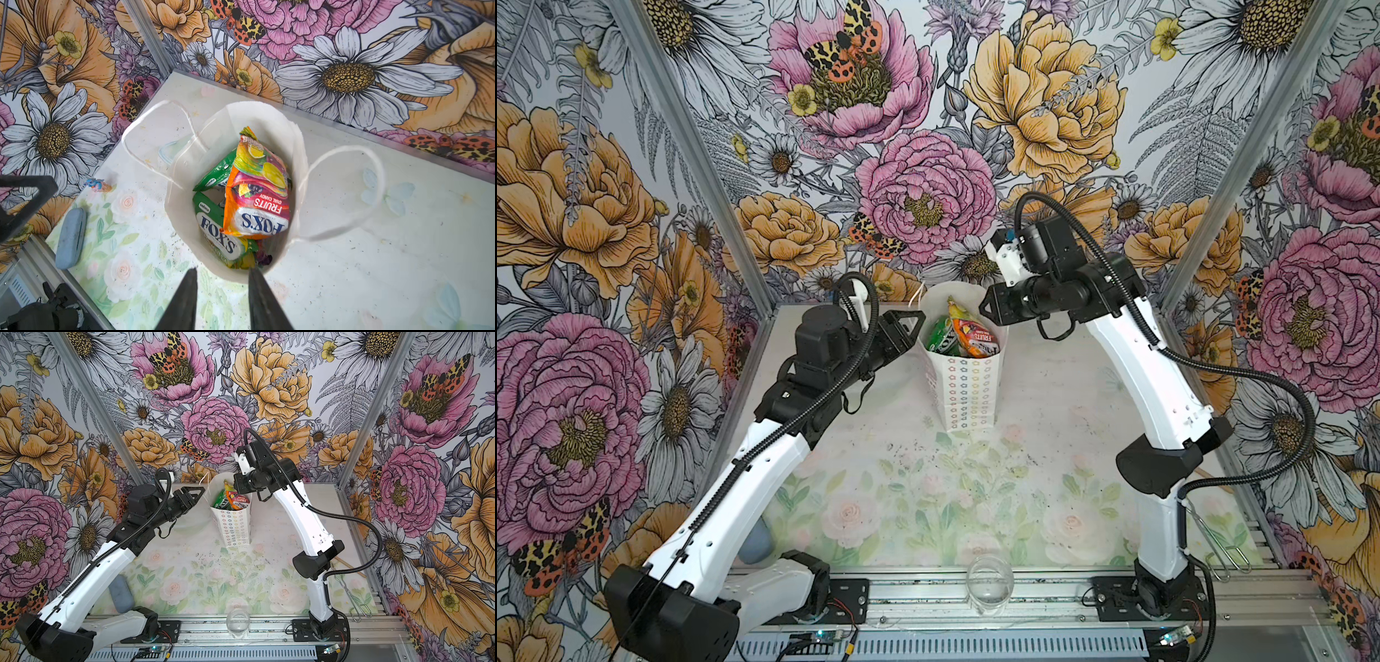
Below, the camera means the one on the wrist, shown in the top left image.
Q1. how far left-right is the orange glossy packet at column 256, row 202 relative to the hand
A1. 5.1 cm right

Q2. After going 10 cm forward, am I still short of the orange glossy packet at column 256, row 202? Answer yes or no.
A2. yes

